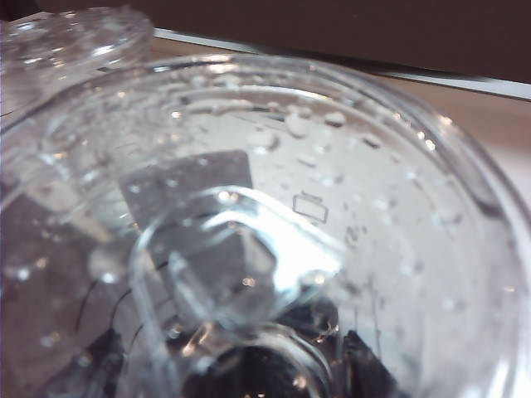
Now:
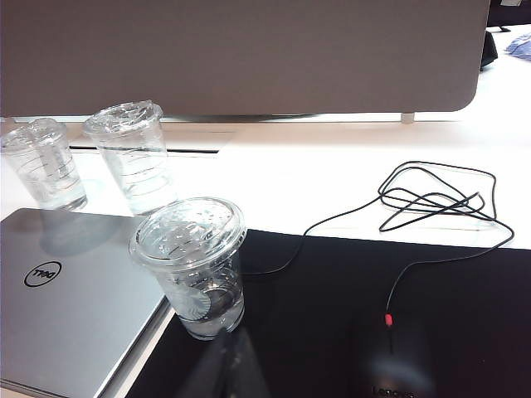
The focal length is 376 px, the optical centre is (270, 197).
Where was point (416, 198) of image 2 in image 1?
out of view
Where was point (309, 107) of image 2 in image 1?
[480, 62]
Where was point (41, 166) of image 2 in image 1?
out of view
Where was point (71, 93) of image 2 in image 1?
out of view
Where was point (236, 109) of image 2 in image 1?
[343, 48]
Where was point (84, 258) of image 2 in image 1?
out of view
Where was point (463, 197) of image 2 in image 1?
out of view
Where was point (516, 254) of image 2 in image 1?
out of view
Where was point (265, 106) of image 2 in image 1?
[396, 49]
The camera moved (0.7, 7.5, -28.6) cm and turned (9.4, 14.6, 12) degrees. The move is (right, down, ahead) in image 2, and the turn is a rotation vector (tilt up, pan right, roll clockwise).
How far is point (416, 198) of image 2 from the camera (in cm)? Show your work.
Same point in image 1: out of view, so can't triangulate
Depth by eye ≈ 49.5 cm
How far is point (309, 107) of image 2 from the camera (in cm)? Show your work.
Same point in image 1: (480, 62)
Lens distortion: small
With the camera's turn undone = (480, 62) rotated by (-9.4, -14.6, -12) degrees = (340, 111)
Parallax in x = 340 − 309 = 31 px
Pixels from centre = 340 − 270 = 70 px
Depth = (focal length × move right − pixels from centre × move ahead) ÷ parallax = (376 × 0.7 − 70 × (-28.6)) ÷ 31 = (263.2 − (-2002)) ÷ 31 = 2265.2 ÷ 31 = 73.1 cm
